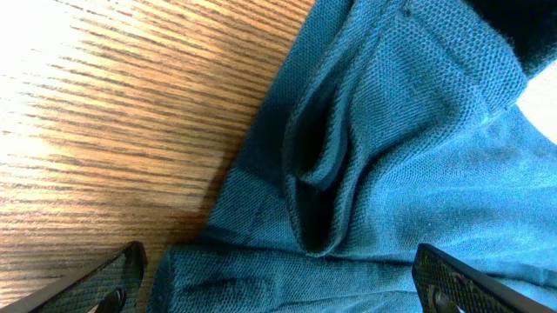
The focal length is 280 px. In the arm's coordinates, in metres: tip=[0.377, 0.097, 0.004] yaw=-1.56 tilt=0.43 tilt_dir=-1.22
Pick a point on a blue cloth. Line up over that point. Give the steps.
Blue cloth: pixel (397, 159)
Where the gripper would land: (261, 232)
Offset right in the picture ≈ 0.046 m
Offset up in the picture ≈ 0.030 m
Picture right, in the arm's axes = (cos(yaw), sin(yaw)) = (cos(-1.56), sin(-1.56)) = (0.011, -1.000)
Picture up, in the arm's axes = (-sin(yaw), cos(yaw)) = (1.000, 0.011)
Move = offset right · picture right + offset up · picture up = 0.046 · (0.011, -1.000) + 0.030 · (1.000, 0.011) = (0.031, -0.046) m
New position = tip + move = (0.377, 0.097) + (0.031, -0.046) = (0.408, 0.051) m
Distance to move = √(0.031² + (-0.046)²) = 0.055 m
Lined up before the move (within 0.02 m)? 0.055 ≥ 0.02, so no
